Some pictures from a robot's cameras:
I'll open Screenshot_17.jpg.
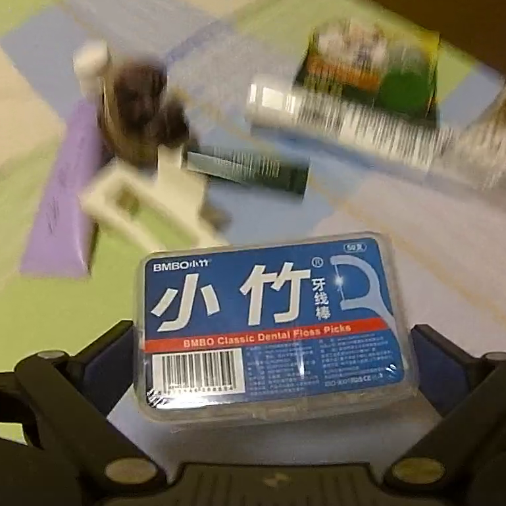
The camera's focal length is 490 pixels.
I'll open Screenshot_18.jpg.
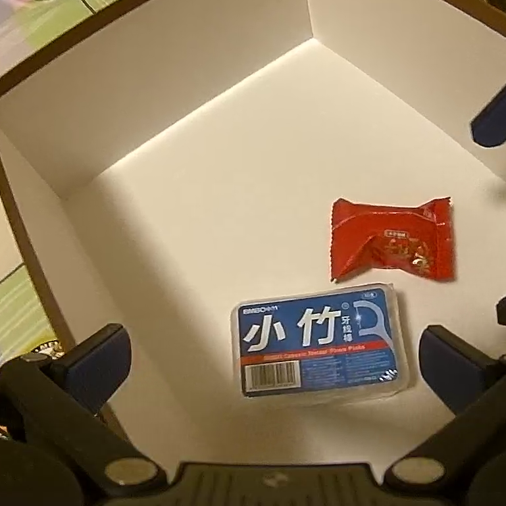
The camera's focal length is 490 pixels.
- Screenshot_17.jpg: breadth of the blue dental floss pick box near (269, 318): 0.054 m
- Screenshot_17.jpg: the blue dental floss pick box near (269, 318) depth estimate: 0.141 m
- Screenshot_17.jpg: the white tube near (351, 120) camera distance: 0.269 m
